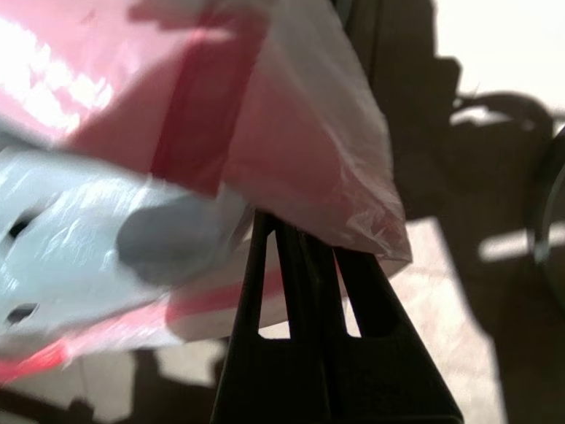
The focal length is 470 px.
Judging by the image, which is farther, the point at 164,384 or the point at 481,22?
the point at 164,384

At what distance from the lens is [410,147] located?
37.6cm

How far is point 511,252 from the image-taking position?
388 millimetres

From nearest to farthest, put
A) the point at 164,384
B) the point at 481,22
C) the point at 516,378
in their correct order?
the point at 481,22 < the point at 516,378 < the point at 164,384

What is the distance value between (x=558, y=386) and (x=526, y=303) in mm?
89

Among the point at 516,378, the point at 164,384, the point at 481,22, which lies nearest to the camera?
the point at 481,22

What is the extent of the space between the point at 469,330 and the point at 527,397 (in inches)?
3.39

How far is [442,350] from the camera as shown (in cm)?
43.5

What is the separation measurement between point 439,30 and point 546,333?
267mm

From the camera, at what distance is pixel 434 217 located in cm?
39.2

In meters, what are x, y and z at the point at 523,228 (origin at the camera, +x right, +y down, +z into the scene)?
(0.190, 0.013, 0.378)

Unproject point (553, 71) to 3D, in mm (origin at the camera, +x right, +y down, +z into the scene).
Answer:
(189, -98, 334)

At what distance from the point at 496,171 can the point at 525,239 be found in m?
0.06

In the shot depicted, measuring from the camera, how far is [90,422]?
23.31 inches

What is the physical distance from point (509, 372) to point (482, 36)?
0.29 m

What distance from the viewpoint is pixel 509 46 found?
1.097 ft

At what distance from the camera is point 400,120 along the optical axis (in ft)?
1.21

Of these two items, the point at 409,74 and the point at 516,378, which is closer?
the point at 409,74

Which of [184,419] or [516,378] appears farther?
[184,419]

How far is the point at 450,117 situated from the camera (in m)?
0.36

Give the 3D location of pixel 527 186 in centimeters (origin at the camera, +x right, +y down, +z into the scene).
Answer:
(18.7, -2.0, 36.7)

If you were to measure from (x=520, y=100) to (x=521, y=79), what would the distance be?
1.4 centimetres

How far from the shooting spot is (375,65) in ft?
1.18
